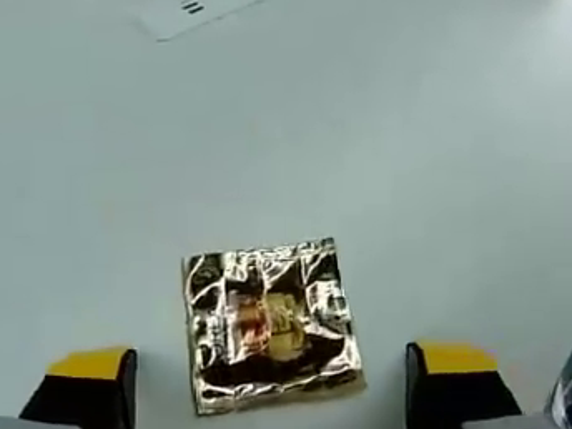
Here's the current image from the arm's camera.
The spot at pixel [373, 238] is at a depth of 0.149 m.
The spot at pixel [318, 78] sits 0.195 m from the camera.
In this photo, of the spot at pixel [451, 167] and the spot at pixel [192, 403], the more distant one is the spot at pixel [451, 167].
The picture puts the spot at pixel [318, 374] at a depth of 0.121 m.
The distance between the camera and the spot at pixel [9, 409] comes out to 0.100 m.
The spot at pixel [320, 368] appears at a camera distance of 0.123 m.
